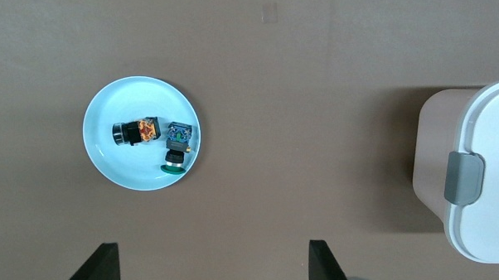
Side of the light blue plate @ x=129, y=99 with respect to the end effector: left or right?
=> Left.
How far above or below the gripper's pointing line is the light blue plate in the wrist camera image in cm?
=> 7.3 cm up.
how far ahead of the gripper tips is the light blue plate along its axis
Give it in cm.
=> 35.5 cm.
